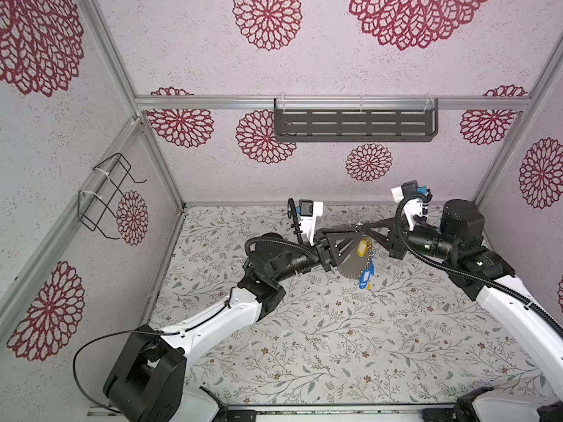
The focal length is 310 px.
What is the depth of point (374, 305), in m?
0.969
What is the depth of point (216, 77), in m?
0.901
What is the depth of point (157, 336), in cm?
45.5
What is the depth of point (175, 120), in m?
1.001
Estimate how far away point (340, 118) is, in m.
0.952
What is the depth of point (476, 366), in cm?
85.5
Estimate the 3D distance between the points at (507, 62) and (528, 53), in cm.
5.3
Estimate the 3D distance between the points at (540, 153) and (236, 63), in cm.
92.6
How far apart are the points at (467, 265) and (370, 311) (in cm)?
46.7
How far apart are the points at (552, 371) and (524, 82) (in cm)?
84.7
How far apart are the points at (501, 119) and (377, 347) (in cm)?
82.3
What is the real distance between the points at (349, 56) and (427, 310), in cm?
76.5
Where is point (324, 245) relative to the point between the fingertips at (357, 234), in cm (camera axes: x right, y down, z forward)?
-7.3, 2.3, -4.3
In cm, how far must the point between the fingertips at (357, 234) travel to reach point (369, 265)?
8.9
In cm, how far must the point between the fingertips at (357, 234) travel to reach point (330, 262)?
9.7
